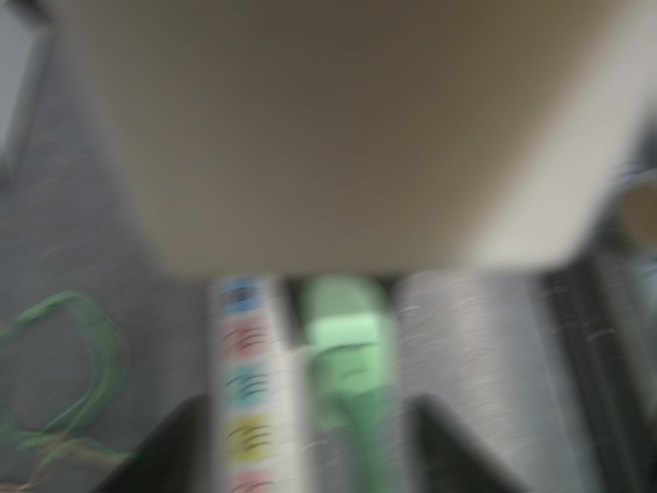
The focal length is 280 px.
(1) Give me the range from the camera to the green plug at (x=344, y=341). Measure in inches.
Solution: The depth is 3.1 inches.
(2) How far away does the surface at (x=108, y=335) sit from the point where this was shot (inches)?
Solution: 12.3 inches.
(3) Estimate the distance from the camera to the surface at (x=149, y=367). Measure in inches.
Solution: Looks like 11.9 inches.
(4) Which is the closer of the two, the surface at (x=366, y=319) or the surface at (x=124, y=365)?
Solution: The surface at (x=366, y=319) is nearer.
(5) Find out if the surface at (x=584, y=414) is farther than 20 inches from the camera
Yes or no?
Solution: no
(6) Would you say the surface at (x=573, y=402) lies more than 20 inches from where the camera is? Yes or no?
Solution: no
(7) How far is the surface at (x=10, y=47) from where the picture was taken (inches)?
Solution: I'd say 17.6 inches.
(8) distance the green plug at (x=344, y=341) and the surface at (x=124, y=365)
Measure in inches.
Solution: roughly 13.7 inches
